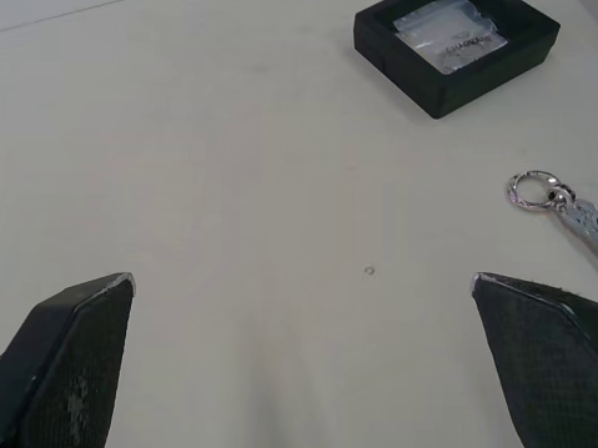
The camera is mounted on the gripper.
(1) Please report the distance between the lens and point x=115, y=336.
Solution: Around 8.7 centimeters
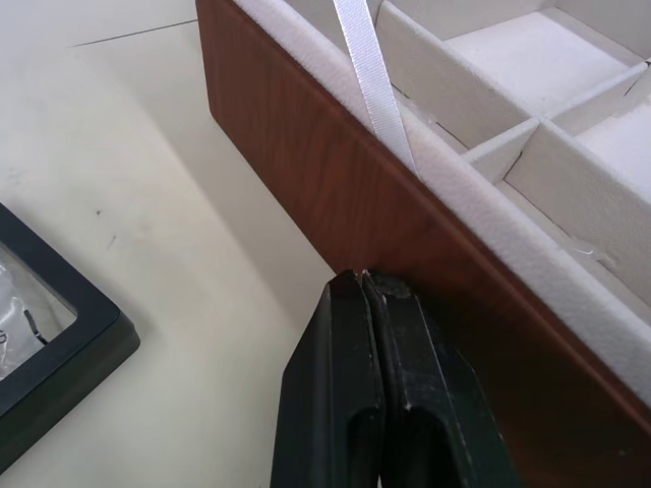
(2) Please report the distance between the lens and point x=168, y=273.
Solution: Around 11.6 centimeters
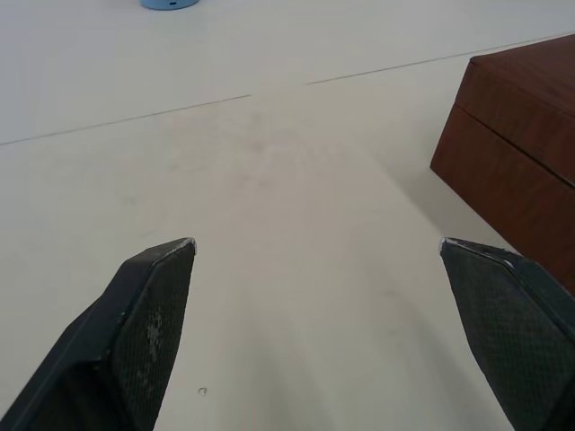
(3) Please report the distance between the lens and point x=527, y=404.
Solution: Around 6.6 centimeters
